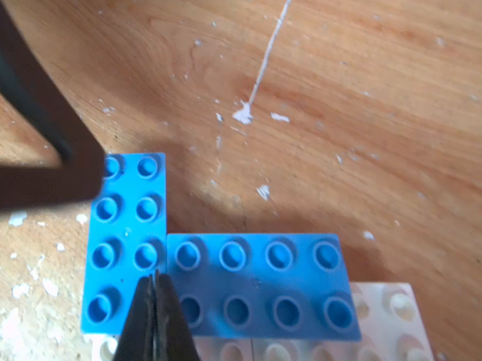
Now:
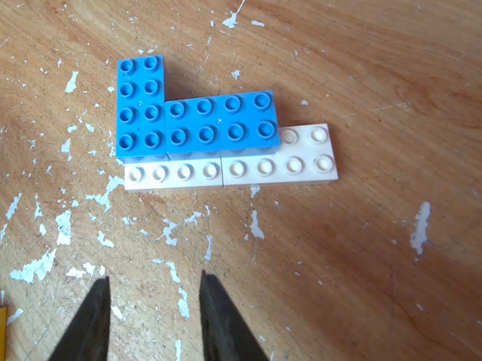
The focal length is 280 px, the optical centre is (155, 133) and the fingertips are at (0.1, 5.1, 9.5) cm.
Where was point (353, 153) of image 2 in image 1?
[459, 319]
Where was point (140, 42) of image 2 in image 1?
[121, 143]
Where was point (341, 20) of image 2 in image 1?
[386, 114]
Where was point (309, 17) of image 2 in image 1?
[344, 109]
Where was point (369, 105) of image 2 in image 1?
[458, 238]
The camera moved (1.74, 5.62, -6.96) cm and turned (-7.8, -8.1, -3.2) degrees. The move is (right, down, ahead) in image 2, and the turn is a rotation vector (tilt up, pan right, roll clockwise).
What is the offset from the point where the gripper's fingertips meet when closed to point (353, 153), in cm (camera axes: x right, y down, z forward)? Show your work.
Same point in image 1: (459, 319)
Lens distortion: small
With the camera's turn undone = (459, 319) rotated by (7.8, 8.1, 3.2) degrees = (514, 314)
Parallax in x = 514 - 353 = 161 px
Pixels from centre = 514 - 155 = 359 px
Depth = (focal length * move right - pixels from centre * move ahead) / parallax = (280 * 1.74 - 359 * (-6.96)) / 161 = (487.2 - (-2498.64)) / 161 = 2985.84 / 161 = 18.5 cm
Right of the camera = (x - centre x) * depth / focal length = (353 - 155) * 18.5 / 280 = 13.1 cm
Down from the camera = (y - centre y) * depth / focal length = (153 - 133) * 18.5 / 280 = 1.3 cm
From the fingertips = (right, down, depth) - fingertips = (13.1, 1.3, 18.5) - (0.1, 5.1, 9.5) = (13.0, -3.8, 9.0) cm
Between the fingers? no
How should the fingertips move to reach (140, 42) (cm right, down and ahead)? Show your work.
Same point in image 1: (121, 143)
Lens distortion: small, but non-square pixels can throw off triangulation
Estimated depth: about 24.5 cm
Right of the camera: about -1.3 cm
Down from the camera: about -7.5 cm
From the fingertips = (right, down, depth) - fingertips = (-1.3, -7.5, 24.5) - (0.1, 5.1, 9.5) = (-1.4, -12.6, 15.0) cm
Between the fingers? no
